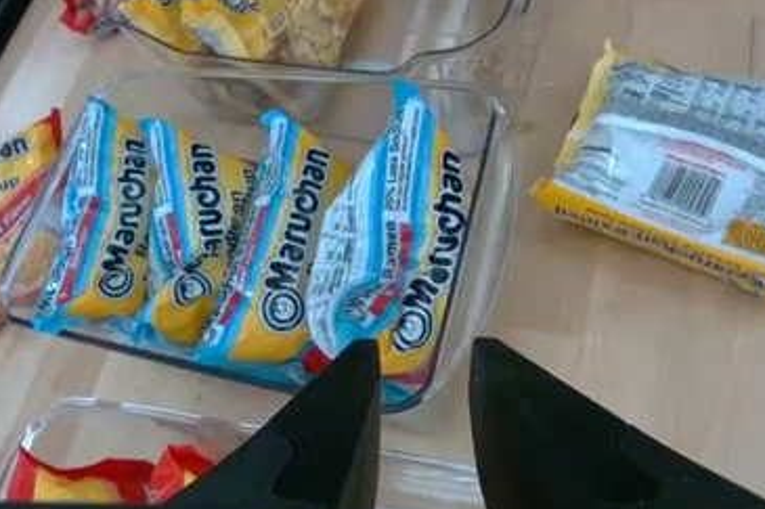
Lateral shift needed to align the end effector with the yellow Maruchan packet @ column 709, row 166? [metres] No need to be exact.
=> right: 0.16
How far does the hand have to reach forward to get level with the yellow Maruchan packet @ column 709, row 166? [metres] No need to be exact.
=> 0.23
